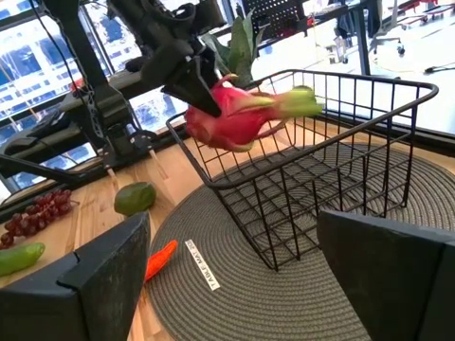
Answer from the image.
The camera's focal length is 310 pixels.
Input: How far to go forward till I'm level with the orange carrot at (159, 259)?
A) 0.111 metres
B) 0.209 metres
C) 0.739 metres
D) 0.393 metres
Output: B)
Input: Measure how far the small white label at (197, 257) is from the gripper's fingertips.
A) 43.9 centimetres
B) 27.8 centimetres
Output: B)
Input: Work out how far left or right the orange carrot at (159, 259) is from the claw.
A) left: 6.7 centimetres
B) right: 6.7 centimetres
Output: A)
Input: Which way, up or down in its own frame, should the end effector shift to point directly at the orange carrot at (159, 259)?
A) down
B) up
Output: A)
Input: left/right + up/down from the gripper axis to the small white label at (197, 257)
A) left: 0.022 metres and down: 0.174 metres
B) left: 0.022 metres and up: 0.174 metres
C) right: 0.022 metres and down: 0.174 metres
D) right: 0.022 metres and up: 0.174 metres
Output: A)
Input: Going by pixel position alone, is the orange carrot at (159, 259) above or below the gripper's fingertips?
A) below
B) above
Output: A)
